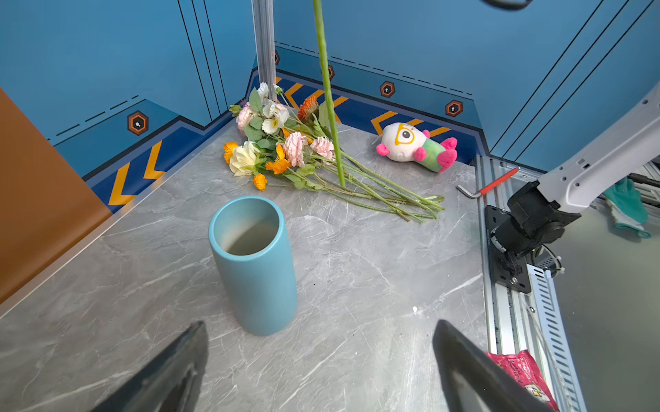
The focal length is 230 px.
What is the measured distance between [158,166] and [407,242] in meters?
0.60

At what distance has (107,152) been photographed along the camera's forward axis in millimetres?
441

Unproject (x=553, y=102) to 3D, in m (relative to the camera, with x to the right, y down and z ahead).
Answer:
(0.574, -0.229, 0.571)

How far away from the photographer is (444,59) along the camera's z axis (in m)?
0.60

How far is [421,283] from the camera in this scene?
0.44 m

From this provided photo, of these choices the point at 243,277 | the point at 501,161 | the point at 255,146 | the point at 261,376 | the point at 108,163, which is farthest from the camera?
the point at 501,161

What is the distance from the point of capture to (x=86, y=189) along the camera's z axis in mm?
430

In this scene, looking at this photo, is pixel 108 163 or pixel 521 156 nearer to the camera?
pixel 108 163

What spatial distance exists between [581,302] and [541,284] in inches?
2.73

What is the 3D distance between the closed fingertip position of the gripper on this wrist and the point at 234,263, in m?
0.14

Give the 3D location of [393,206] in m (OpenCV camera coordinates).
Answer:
(0.167, 0.009, 0.534)

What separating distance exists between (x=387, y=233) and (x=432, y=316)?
0.17 metres

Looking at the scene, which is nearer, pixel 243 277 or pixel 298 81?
pixel 243 277

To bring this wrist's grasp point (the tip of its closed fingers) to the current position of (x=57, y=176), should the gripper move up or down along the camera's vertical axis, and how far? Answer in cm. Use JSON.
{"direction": "up", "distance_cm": 9.0}

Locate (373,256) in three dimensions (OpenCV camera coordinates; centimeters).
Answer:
(10.4, 10.2, 46.3)

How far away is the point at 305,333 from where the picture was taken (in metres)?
0.36

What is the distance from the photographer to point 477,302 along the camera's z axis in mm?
425

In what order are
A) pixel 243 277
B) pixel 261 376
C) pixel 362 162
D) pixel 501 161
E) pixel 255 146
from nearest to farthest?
pixel 243 277 < pixel 261 376 < pixel 255 146 < pixel 362 162 < pixel 501 161

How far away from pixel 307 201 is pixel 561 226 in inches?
18.51

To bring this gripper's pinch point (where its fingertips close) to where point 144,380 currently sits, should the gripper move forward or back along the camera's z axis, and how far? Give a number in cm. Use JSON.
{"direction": "back", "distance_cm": 3.1}

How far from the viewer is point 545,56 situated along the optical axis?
52.8cm

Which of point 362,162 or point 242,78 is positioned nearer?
point 362,162

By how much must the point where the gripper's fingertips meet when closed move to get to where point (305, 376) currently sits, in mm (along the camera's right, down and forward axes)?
(-23, 183, 237)

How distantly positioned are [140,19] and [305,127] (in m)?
0.38

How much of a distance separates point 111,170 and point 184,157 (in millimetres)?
172

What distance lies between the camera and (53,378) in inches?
11.94

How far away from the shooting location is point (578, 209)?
0.38 metres
